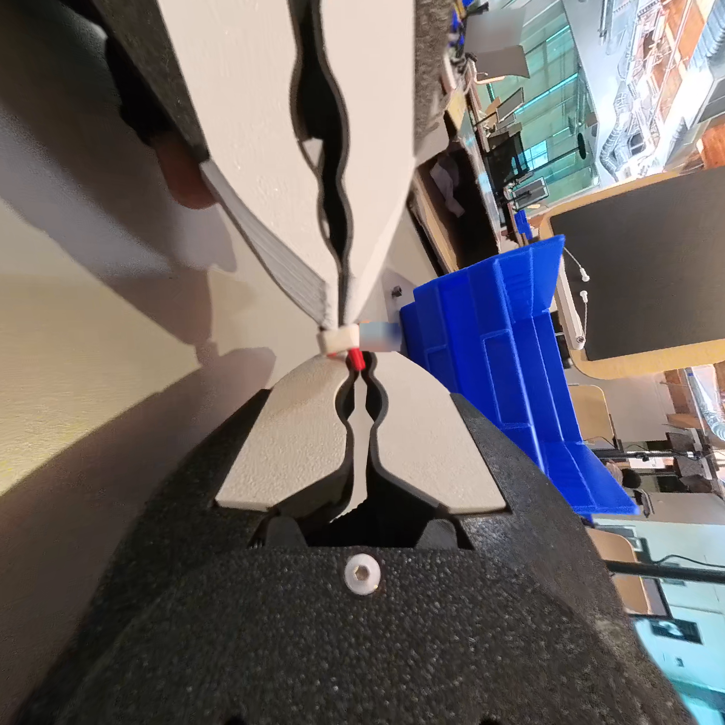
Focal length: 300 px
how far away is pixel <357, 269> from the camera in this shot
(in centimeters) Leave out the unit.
9.4
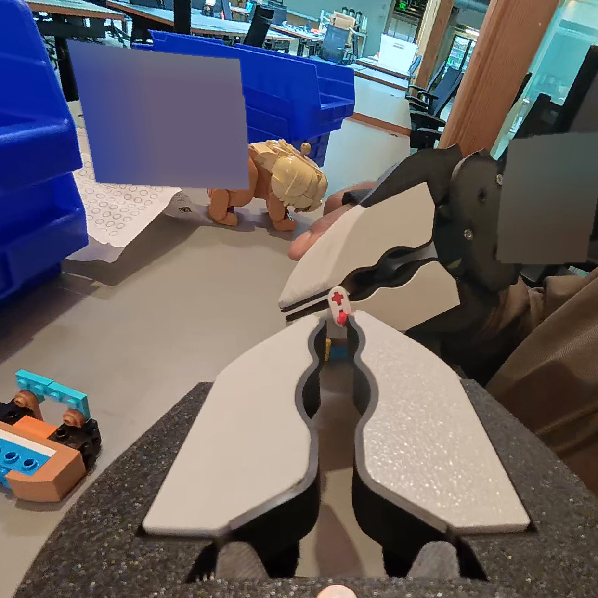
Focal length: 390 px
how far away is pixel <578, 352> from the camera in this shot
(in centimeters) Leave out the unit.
20.9
